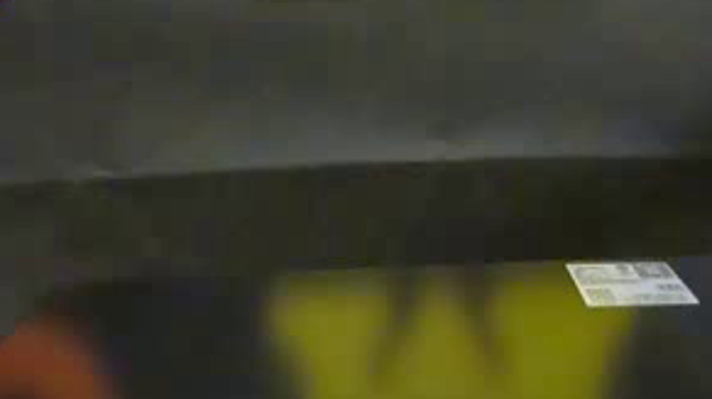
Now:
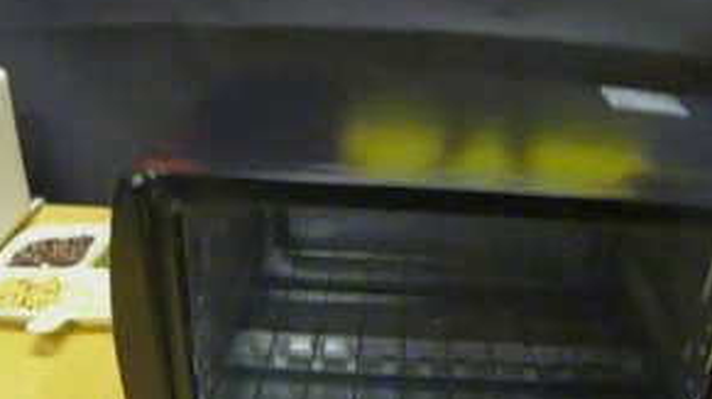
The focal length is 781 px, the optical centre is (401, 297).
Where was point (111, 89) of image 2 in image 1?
out of view
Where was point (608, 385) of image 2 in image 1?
out of view
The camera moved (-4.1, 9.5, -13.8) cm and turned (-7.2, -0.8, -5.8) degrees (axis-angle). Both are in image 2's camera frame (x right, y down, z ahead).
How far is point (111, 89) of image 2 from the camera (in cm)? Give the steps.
Match in image 1: out of view, so can't triangulate
Depth ≈ 73.8 cm
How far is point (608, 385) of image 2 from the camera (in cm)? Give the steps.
Match in image 1: out of view, so can't triangulate
Depth ≈ 39.6 cm
